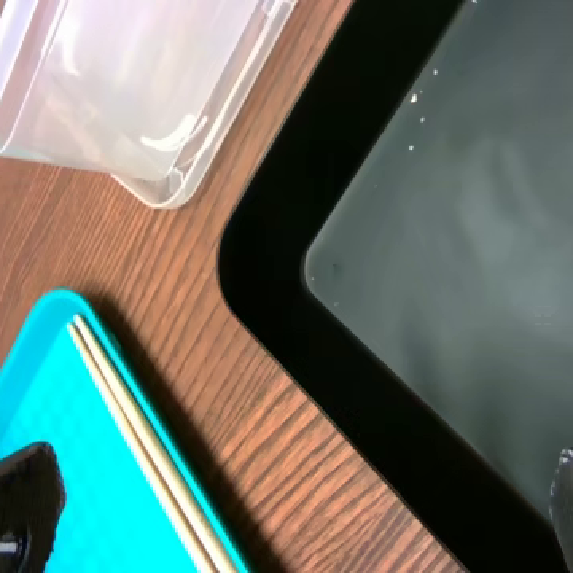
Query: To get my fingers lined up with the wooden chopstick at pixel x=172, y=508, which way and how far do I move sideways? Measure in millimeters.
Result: 63 mm to the left
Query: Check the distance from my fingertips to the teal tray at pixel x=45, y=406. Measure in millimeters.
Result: 289 mm
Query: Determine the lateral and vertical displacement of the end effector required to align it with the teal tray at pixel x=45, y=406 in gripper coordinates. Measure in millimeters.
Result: 166 mm to the left, 136 mm down
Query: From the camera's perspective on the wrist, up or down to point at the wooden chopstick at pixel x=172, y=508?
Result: down
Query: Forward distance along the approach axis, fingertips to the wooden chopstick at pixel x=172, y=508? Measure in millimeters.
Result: 106 mm
